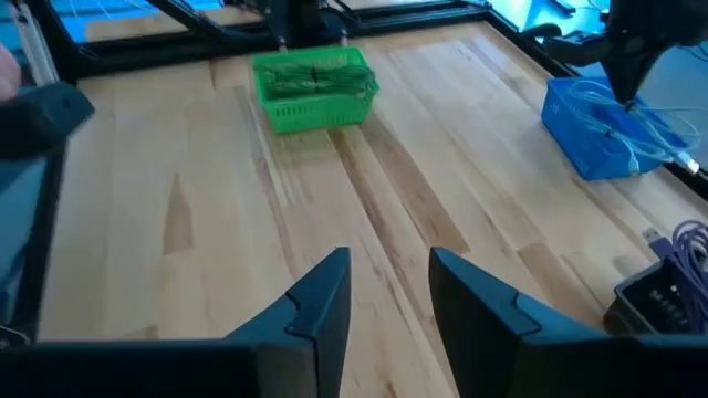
To point right at the black basket at (645, 311), I need to shift 22.8 centimetres right and 13.8 centimetres down.
The forward offset of the black basket at (645, 311) from the gripper's fingertips along the gripper's axis is 15.2 centimetres.
